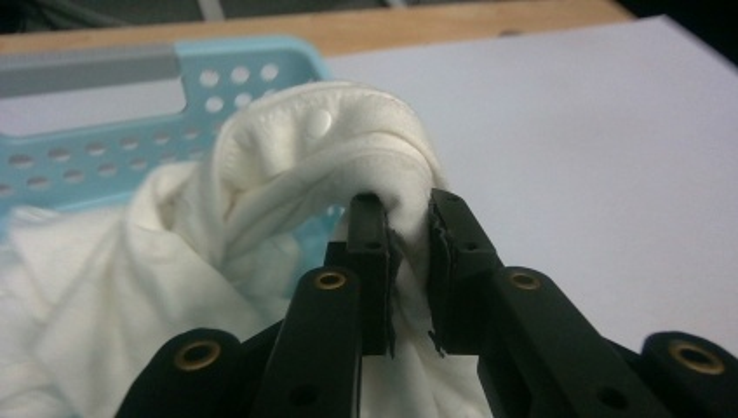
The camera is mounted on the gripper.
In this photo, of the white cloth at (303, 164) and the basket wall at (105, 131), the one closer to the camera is the white cloth.
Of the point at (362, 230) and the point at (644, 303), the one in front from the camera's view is the point at (362, 230).
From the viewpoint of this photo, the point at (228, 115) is 0.212 m away.
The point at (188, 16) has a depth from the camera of 1.359 m.
